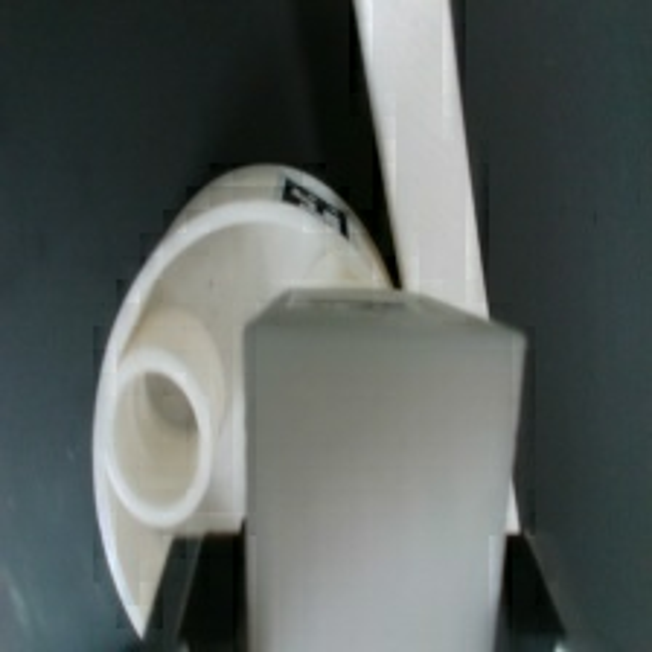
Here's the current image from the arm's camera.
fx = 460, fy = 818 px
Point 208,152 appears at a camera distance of 148 mm.
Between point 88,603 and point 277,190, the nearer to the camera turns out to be point 277,190.
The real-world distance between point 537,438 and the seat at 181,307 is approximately 128 mm.
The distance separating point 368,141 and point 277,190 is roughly 32 mm.
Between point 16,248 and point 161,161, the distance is 53 mm.
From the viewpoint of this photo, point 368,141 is 147 mm away.
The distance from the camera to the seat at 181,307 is 147 mm.
